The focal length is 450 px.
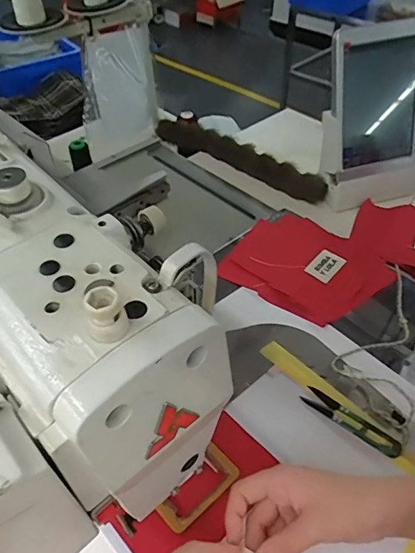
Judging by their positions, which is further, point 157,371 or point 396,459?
point 396,459

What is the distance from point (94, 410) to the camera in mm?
198

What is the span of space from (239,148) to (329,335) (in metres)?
0.41

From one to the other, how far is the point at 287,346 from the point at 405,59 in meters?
0.44

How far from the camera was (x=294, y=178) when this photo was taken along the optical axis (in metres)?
0.75

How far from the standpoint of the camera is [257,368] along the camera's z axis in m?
0.50

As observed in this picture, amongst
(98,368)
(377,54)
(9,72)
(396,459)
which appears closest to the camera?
(98,368)

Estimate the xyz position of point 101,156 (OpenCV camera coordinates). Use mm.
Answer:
(-244, -275, 1029)

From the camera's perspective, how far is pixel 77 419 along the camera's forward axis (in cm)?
19.8

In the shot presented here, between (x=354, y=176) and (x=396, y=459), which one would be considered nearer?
(x=396, y=459)

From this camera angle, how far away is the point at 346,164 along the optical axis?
27.76 inches

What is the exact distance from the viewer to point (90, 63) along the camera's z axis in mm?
914

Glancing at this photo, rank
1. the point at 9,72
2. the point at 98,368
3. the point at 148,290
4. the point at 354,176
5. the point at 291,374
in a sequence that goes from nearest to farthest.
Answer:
the point at 98,368 < the point at 148,290 < the point at 291,374 < the point at 354,176 < the point at 9,72

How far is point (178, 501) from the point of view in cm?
39.8

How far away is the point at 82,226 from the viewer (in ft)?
0.90

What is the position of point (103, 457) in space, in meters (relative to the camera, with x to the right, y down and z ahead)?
(-0.052, 0.090, 0.215)

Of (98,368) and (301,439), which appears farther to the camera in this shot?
(301,439)

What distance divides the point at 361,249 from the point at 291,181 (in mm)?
187

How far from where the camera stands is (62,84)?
1.61 m

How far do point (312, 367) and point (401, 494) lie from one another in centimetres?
19.1

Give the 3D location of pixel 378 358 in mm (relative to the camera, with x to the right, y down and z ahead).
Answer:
(199, 96, 523)

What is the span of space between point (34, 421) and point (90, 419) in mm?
33

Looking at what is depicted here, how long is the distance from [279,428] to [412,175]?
0.54 meters
